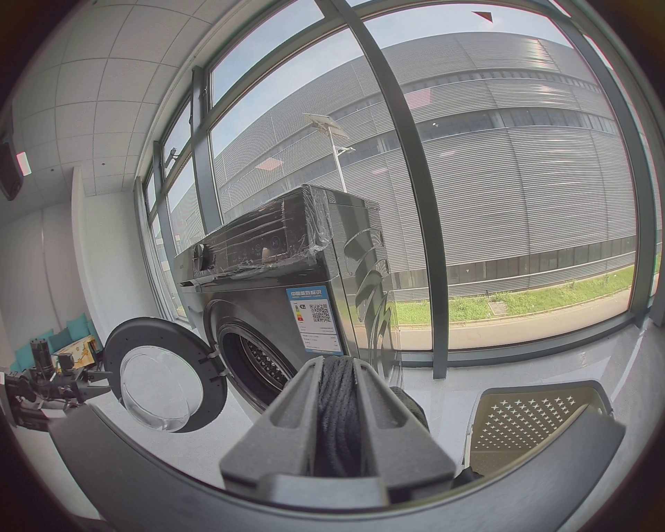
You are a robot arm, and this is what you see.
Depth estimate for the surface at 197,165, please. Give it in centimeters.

117.1 centimeters

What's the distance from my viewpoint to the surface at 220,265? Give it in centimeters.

31.4 centimeters

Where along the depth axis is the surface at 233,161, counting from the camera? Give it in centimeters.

117.9 centimeters

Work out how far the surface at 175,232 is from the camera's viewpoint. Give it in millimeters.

1978 millimeters

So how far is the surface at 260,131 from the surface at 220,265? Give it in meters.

1.174 meters

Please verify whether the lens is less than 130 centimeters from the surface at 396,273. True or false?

true

